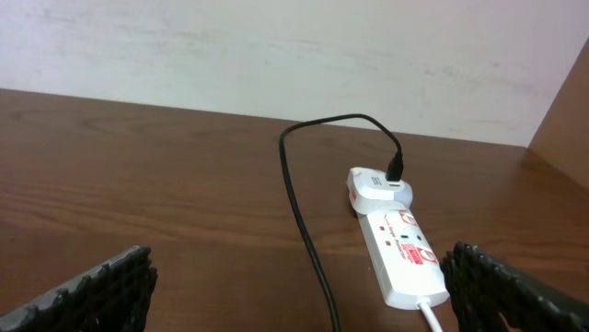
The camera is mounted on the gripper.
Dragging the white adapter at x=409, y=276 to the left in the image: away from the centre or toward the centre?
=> toward the centre
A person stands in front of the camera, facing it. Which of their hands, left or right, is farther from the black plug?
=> right
